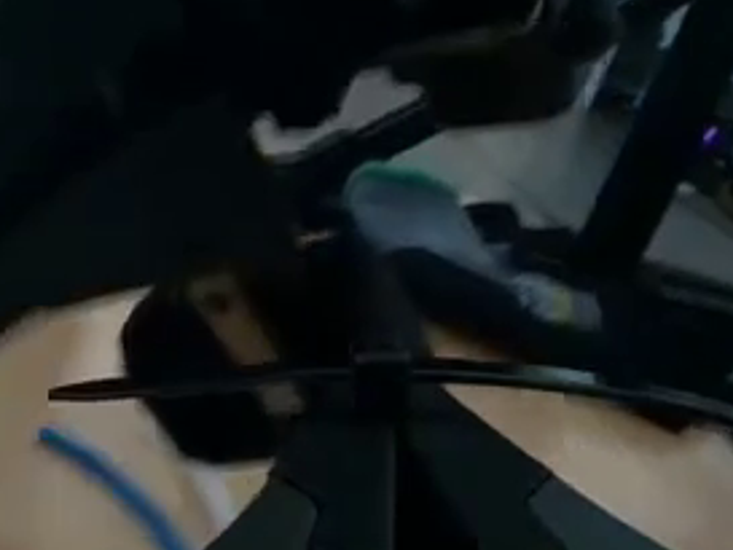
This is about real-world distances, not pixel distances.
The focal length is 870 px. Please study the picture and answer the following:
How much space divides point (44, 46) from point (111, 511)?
0.18 meters

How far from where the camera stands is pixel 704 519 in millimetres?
378

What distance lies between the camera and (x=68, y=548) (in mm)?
229

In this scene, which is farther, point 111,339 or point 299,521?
point 111,339

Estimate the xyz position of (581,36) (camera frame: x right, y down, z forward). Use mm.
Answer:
(36, -41, 149)

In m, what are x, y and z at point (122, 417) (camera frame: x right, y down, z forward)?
(-0.083, 0.048, 0.290)

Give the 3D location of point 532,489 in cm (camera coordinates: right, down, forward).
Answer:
(1.4, 1.8, 7.3)

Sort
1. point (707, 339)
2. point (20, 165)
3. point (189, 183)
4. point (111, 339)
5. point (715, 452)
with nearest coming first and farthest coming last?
point (20, 165) < point (189, 183) < point (111, 339) < point (715, 452) < point (707, 339)

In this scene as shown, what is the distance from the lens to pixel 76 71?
0.347ft

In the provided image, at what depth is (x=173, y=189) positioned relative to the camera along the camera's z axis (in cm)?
11.8

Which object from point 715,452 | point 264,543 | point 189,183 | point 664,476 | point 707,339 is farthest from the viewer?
point 707,339

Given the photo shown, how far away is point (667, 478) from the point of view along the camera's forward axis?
400 mm

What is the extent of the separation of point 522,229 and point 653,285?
0.11 metres

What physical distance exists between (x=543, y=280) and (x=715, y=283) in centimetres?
24.0

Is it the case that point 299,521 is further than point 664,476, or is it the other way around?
point 664,476

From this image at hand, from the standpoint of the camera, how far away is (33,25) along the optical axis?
0.11 meters

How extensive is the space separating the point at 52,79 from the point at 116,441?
0.637 ft

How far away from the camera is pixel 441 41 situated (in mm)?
137

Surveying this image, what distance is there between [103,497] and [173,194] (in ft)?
0.53

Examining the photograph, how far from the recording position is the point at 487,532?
6.7 centimetres

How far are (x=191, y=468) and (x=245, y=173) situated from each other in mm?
173

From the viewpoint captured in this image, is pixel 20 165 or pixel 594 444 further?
pixel 594 444

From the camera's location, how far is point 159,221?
0.12 m
